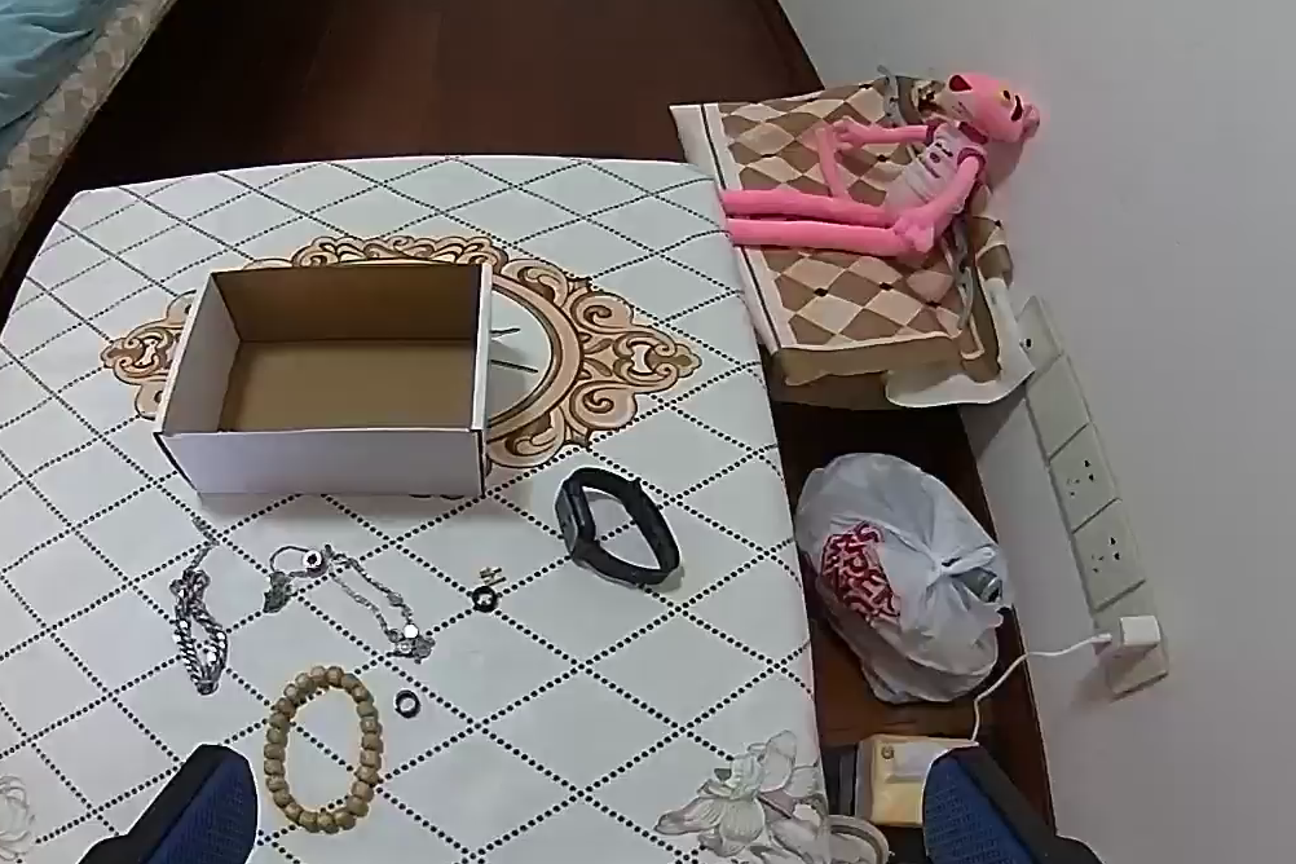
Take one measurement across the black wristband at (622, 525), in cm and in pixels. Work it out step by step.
Actual span ≈ 5.7 cm
Edges: (570, 557), (655, 505)
Span in pixels = √((655 - 570)² + (557 - 505)²) = 100 px
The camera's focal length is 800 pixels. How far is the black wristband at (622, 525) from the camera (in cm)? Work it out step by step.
Depth = focal length × actual span / span in pixels = 800 × 5.7 / 100 = 45.6 cm
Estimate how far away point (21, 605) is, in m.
0.40
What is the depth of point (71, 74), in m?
0.65
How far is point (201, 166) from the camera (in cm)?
120.9
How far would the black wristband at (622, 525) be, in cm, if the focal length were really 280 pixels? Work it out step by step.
Depth = focal length × actual span / span in pixels = 280 × 5.7 / 100 = 16.0 cm
